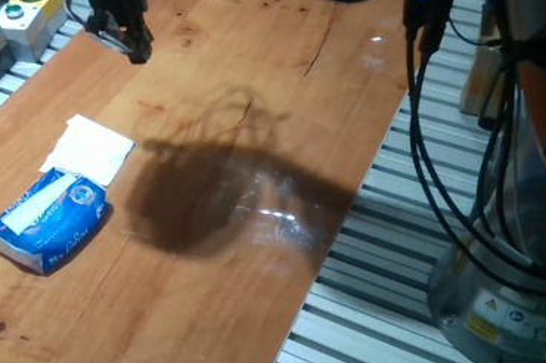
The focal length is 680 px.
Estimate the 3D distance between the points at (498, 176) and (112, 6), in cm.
45.6
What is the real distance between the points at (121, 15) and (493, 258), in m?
0.49
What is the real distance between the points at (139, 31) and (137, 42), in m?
0.02
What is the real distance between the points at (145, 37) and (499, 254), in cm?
47.8
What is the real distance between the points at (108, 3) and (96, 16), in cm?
2.0
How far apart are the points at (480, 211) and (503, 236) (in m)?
0.04
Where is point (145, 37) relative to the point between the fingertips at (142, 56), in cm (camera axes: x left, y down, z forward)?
-0.6, -2.0, -1.6
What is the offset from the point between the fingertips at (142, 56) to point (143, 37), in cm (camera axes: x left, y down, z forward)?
-0.4, -2.0, -1.8
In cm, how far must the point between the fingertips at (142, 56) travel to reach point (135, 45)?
3.3
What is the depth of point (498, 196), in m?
0.69
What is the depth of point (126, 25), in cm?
79.3
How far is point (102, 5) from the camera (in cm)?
74.8
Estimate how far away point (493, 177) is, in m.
0.71
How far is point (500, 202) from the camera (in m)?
0.69
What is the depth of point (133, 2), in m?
0.80
